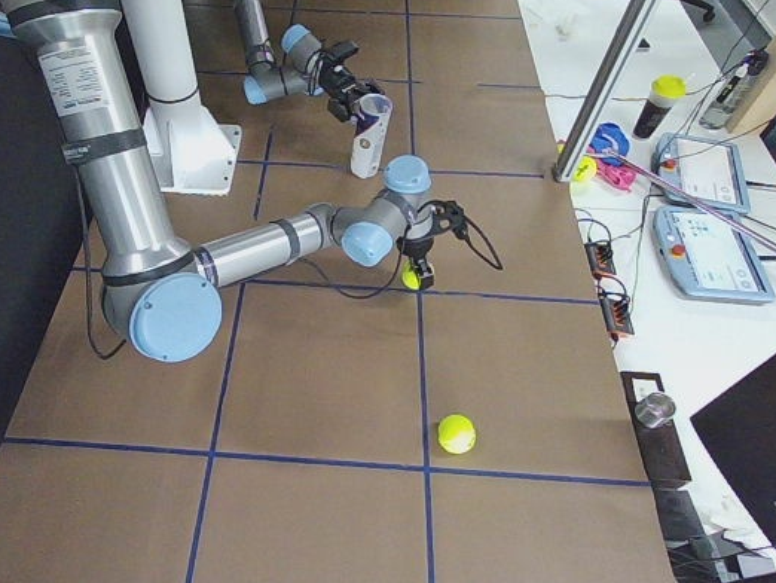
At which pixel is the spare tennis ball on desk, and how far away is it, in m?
(587, 168), 1.550 m
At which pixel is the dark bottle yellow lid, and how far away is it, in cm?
(665, 89), 156.2 cm
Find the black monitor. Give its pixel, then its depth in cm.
(745, 432), 89.4 cm
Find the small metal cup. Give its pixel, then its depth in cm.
(653, 409), 108.3 cm
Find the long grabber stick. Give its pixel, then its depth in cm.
(718, 213), 148.6 cm
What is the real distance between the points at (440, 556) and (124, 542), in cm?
53.7
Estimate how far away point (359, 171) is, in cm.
142.0
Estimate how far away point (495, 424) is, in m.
1.057
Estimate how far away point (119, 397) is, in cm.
109.1
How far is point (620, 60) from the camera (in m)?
1.146
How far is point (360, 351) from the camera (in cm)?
115.0
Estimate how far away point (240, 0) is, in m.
1.506
